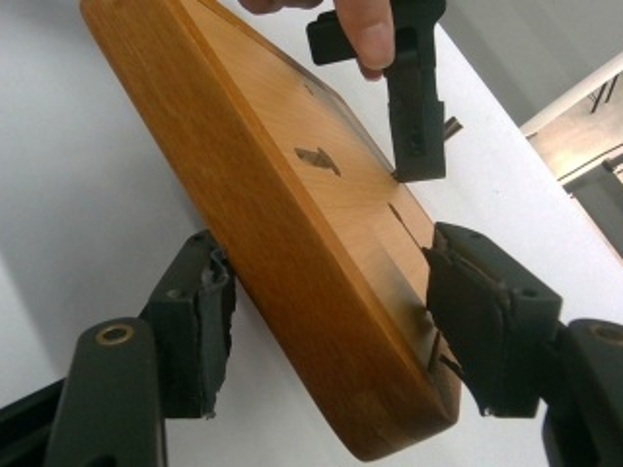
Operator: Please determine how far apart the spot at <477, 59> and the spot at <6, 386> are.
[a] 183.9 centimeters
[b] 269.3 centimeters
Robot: a
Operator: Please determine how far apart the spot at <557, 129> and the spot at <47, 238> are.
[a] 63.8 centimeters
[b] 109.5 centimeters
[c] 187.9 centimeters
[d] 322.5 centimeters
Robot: d
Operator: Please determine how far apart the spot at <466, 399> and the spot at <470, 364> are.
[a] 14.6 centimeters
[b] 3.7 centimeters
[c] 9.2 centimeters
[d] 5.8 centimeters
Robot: a
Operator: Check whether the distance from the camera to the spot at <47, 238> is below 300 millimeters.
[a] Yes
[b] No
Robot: a
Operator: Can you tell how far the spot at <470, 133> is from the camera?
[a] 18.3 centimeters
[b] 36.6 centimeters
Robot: b
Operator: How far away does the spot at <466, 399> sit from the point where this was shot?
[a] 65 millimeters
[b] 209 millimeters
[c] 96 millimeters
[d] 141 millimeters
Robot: b
